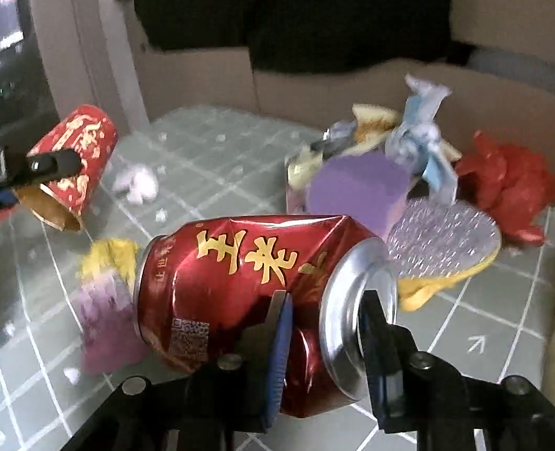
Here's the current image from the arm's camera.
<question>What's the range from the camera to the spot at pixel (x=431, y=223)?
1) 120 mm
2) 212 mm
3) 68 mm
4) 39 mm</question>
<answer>2</answer>
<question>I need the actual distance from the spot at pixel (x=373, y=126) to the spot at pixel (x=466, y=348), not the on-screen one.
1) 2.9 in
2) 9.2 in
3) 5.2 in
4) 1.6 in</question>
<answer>2</answer>
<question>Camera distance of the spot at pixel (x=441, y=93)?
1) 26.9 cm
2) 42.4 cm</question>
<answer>1</answer>
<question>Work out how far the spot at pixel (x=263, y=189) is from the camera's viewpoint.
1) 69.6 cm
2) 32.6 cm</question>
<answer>2</answer>
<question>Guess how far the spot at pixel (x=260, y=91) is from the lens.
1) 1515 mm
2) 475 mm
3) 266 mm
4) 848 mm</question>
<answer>2</answer>
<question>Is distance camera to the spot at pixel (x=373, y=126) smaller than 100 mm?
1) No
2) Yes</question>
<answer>1</answer>
